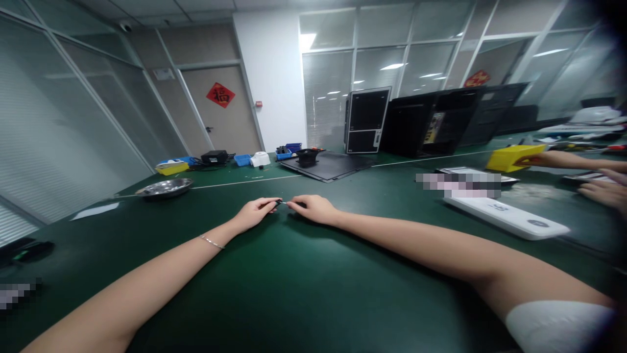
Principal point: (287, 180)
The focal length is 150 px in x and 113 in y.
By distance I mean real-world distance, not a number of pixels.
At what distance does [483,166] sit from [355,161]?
0.44m

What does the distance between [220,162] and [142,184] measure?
1.438ft

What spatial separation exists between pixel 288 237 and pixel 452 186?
1.799ft

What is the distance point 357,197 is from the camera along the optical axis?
0.47 m

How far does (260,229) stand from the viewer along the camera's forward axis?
35.0 cm

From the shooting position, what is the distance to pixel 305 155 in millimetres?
781

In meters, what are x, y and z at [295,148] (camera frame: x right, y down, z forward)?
(0.057, -0.289, 1.061)

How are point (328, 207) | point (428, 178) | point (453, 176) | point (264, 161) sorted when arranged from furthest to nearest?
1. point (264, 161)
2. point (428, 178)
3. point (453, 176)
4. point (328, 207)

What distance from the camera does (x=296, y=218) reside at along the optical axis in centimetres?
38.2

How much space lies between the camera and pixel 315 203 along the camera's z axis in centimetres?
34.8

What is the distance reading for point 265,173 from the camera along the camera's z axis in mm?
759

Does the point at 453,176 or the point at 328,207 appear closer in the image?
the point at 328,207

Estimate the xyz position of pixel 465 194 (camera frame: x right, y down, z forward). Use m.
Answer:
(0.520, 0.056, 0.447)

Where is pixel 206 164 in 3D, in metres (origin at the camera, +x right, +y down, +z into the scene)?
(-0.540, -0.140, 1.022)

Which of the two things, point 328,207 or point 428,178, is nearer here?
point 328,207

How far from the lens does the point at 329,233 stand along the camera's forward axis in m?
0.32

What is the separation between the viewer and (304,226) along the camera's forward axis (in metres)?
0.35

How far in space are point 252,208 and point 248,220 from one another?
0.129 feet

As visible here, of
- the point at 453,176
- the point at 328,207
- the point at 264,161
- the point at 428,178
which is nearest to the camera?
the point at 328,207

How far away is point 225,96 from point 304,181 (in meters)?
2.97

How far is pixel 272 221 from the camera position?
37.7cm

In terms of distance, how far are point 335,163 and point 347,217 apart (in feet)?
1.74
